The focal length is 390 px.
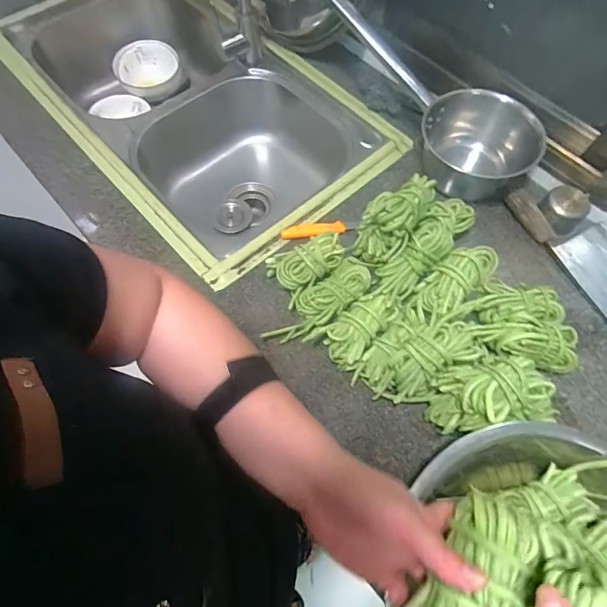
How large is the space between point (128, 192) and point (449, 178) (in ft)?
1.69

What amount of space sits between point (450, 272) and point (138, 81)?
2.864 feet

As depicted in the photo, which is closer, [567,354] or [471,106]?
[567,354]

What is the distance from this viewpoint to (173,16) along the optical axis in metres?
0.86

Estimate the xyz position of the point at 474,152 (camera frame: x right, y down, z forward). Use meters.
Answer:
(0.279, -0.246, 0.638)

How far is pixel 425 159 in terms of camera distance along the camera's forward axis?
64.4 centimetres

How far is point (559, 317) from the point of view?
505 millimetres

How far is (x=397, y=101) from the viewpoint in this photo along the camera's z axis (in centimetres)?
69.3

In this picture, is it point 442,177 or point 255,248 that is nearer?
point 255,248

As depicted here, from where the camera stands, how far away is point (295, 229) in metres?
0.59

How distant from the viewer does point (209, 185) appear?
0.87 m

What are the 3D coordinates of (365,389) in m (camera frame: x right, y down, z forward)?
(0.080, 0.112, 0.505)

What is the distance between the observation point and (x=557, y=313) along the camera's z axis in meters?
0.51

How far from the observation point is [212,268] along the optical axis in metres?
0.56

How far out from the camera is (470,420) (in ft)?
1.43

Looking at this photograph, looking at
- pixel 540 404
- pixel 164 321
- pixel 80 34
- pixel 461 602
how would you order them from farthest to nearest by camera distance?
pixel 80 34
pixel 540 404
pixel 164 321
pixel 461 602

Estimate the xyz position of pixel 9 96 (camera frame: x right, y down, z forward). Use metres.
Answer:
(-0.529, -0.372, 0.703)

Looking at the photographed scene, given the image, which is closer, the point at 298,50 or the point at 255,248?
the point at 255,248

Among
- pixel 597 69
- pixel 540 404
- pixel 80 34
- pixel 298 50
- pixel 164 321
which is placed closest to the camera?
pixel 164 321

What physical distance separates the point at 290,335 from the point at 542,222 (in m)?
0.42

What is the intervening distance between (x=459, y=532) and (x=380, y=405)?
0.22 meters

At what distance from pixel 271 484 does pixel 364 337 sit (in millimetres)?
240

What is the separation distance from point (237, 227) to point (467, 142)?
0.44 m
